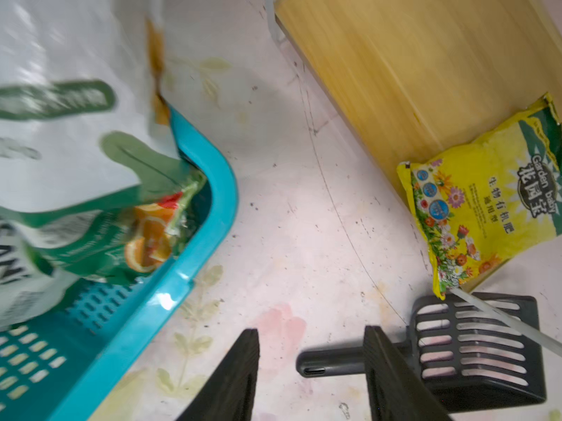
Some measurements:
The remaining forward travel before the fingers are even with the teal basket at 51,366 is 58 mm.
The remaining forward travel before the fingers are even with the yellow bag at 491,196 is 112 mm.
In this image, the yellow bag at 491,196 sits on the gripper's right.
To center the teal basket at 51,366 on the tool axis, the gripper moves 221 mm to the left and 116 mm down.
